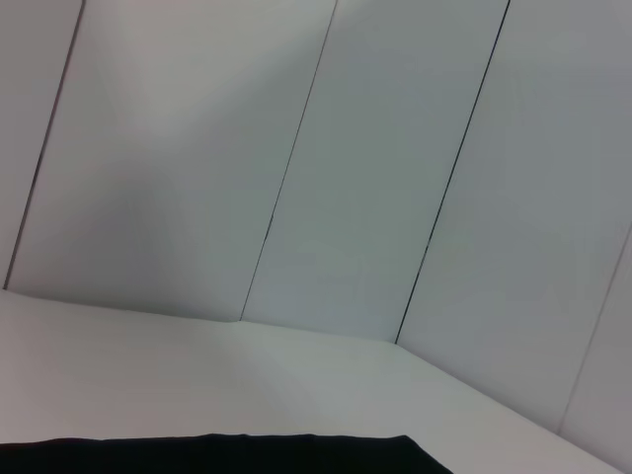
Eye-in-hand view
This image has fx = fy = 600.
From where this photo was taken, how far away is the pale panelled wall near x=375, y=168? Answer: approx. 116.1 cm
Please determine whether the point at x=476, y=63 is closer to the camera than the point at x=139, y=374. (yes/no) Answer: no
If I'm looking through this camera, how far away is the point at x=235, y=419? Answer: approx. 65.8 cm
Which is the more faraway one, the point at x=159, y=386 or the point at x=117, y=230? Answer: the point at x=117, y=230
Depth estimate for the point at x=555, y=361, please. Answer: approx. 103.9 cm
